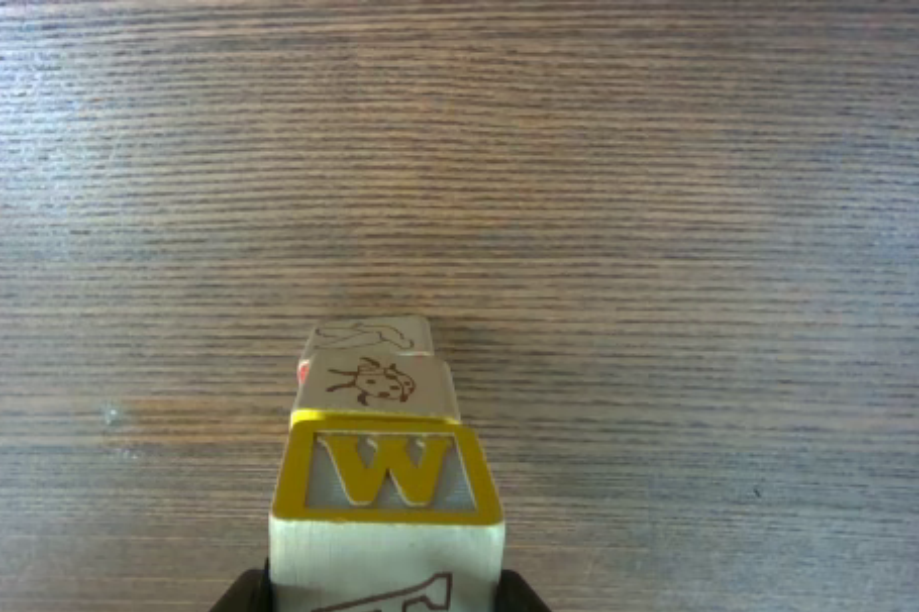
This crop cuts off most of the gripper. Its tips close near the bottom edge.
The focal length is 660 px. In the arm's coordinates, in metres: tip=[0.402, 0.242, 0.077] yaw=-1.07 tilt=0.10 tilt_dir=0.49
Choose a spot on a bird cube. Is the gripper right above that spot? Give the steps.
Bird cube: pixel (386, 532)
Spot straight below the gripper: (382, 601)
Error right in the picture ≈ 0.000 m
Error up in the picture ≈ 0.013 m
Picture right, in the arm's axes = (cos(yaw), sin(yaw)) = (cos(-1.07), sin(-1.07)) = (0.480, -0.877)
Picture up, in the arm's axes = (-sin(yaw), cos(yaw)) = (0.877, 0.480)
Move = error right * picture right + error up * picture up = 0.000 * (0.480, -0.877) + 0.013 * (0.877, 0.480) = (0.011, 0.006) m
Target = tip + move = (0.402, 0.242) + (0.011, 0.006) = (0.413, 0.248) m
Distance to move = sqrt(0.011^2 + 0.006^2) = 0.013 m
Lined up (within 0.02 m)? 0.013 < 0.02, so yes
